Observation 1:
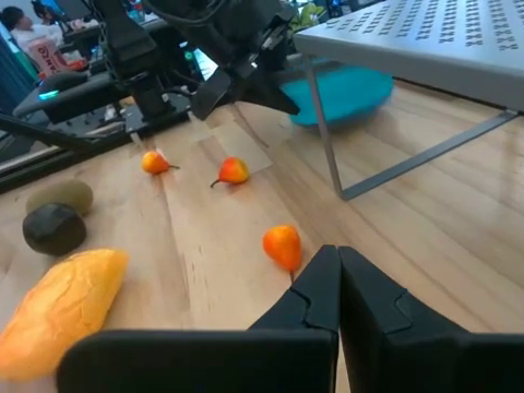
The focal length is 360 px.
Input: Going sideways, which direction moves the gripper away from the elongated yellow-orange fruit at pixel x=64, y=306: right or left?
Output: right
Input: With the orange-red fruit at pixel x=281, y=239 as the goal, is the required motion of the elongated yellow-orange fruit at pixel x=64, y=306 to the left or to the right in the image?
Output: right
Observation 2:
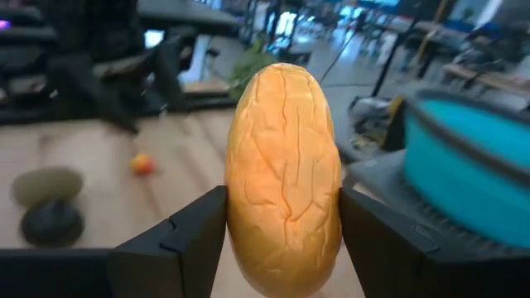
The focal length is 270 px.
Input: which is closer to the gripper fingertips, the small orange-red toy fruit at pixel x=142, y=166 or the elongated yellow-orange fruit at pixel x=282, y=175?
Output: elongated yellow-orange fruit
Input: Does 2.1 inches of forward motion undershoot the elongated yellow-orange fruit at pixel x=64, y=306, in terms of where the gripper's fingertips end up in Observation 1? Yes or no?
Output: Yes.
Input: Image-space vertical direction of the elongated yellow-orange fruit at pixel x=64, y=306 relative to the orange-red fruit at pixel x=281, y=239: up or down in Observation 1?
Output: down
